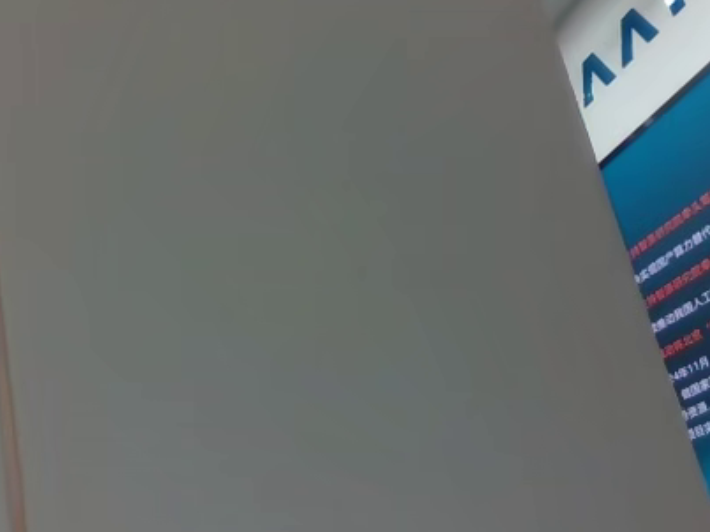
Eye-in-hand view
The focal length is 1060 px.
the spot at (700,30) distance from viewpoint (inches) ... 216
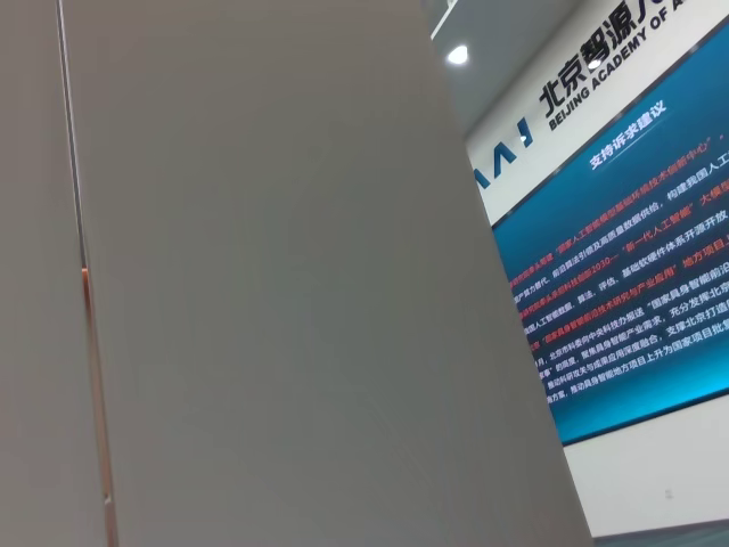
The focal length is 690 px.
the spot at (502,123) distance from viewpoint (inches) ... 233
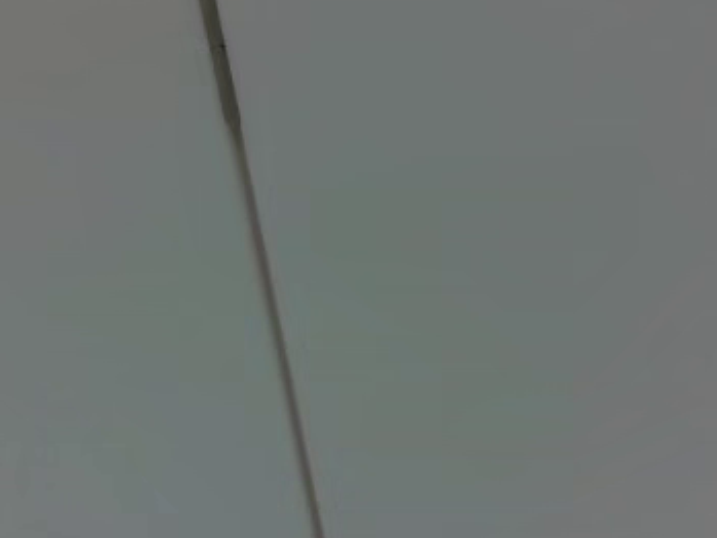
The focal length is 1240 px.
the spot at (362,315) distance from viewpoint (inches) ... 18
